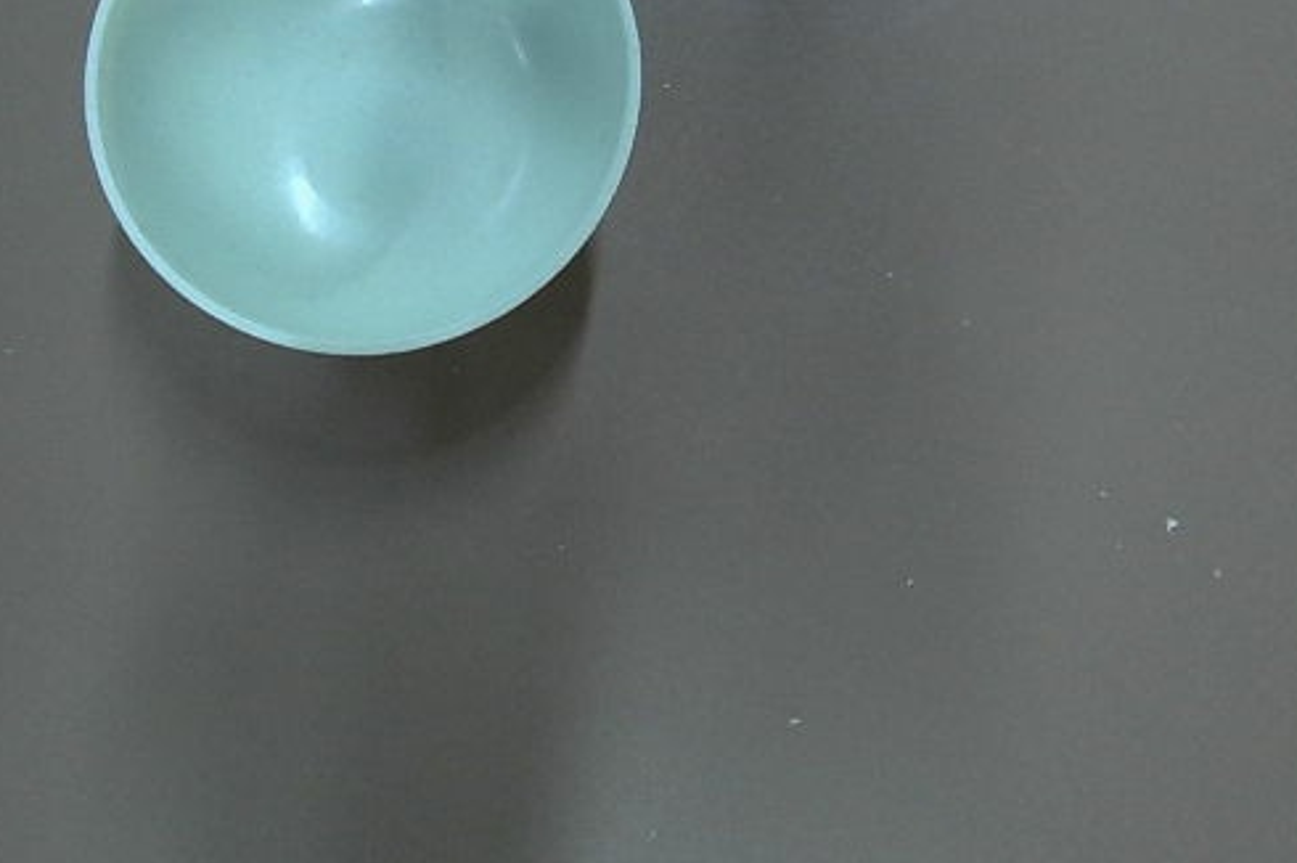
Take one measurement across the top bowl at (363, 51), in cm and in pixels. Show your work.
True size ≈ 13.5 cm
Edges: (86, 84), (639, 84)
Size in pixels = 639 - 86 = 553 px
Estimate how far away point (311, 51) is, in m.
0.350
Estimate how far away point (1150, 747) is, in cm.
32.7
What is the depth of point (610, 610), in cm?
33.5
